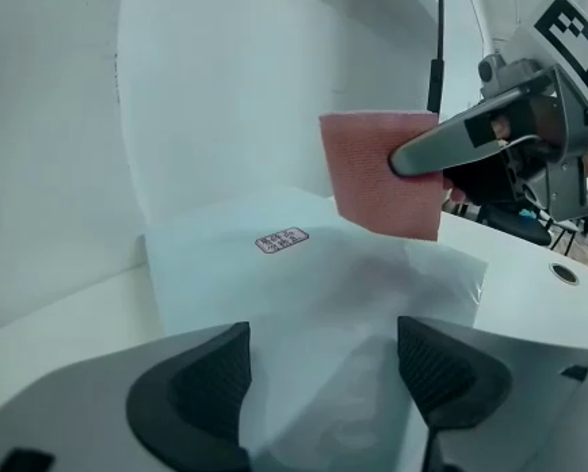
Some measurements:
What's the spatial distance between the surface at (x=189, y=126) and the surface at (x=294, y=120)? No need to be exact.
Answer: About 290 millimetres
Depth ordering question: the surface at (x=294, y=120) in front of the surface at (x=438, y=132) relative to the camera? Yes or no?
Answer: No
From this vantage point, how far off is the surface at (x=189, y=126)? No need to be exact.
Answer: About 395 millimetres
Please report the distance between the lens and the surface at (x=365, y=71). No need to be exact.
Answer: About 607 millimetres
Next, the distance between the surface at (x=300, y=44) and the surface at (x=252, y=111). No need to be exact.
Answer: About 252 millimetres
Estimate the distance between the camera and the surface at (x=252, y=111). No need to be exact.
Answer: About 464 millimetres
